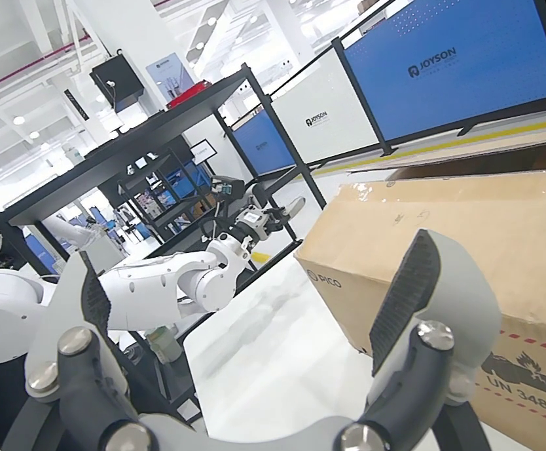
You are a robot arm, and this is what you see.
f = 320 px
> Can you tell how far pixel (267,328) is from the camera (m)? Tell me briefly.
Roughly 0.588 meters.
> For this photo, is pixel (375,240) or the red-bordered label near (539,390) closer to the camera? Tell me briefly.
The red-bordered label near (539,390).
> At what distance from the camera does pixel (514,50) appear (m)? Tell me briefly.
Somewhere near 1.963 meters.
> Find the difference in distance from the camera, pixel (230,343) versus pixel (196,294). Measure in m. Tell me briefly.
About 0.081 meters further away.
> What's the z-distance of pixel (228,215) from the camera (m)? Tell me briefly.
Looks like 0.612 meters.
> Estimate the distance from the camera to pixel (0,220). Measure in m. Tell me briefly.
Maybe 0.654 meters.
